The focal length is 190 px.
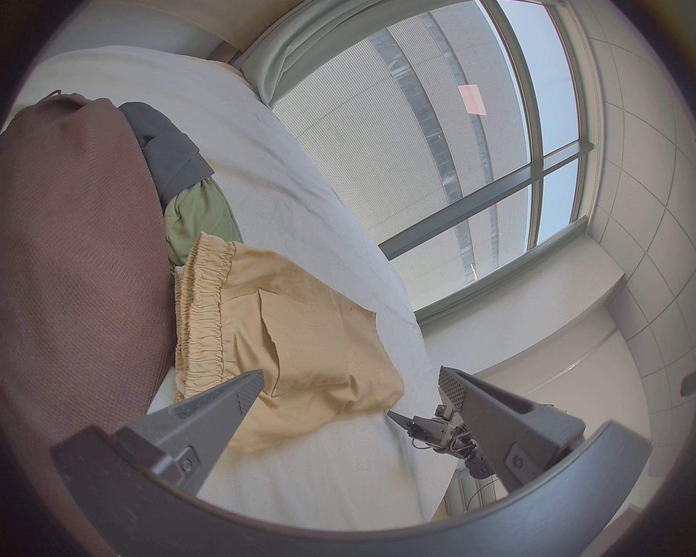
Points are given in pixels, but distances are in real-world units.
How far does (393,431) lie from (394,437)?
0.53 inches

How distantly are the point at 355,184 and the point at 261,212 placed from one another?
39.26 inches

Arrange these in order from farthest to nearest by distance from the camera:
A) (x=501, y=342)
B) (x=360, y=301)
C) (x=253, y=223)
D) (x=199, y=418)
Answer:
1. (x=501, y=342)
2. (x=360, y=301)
3. (x=253, y=223)
4. (x=199, y=418)

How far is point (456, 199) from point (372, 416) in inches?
61.08

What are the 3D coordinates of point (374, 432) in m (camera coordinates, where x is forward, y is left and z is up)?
(0.291, -0.050, -0.289)

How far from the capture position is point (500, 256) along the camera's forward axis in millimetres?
1700

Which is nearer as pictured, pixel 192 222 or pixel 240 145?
pixel 192 222

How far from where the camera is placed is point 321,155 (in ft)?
3.200

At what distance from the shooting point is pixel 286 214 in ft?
1.264

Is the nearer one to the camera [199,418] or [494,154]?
[199,418]

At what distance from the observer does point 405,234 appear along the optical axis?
146.3 cm

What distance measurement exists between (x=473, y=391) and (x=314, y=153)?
1.215 meters

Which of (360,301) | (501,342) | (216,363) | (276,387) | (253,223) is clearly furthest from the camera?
(501,342)

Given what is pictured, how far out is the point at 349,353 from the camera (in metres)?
0.318

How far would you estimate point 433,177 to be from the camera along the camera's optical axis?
1145 millimetres

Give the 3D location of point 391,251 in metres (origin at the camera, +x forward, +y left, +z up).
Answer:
(1.489, -0.352, 0.226)

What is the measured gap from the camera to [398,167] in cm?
108.3

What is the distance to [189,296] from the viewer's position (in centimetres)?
11.1

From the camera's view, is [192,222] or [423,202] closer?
[192,222]

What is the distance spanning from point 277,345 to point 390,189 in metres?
1.286

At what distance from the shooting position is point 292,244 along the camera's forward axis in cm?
35.4

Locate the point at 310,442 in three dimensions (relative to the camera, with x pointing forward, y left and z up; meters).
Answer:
(0.181, 0.045, -0.199)

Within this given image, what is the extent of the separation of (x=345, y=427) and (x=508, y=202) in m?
1.957
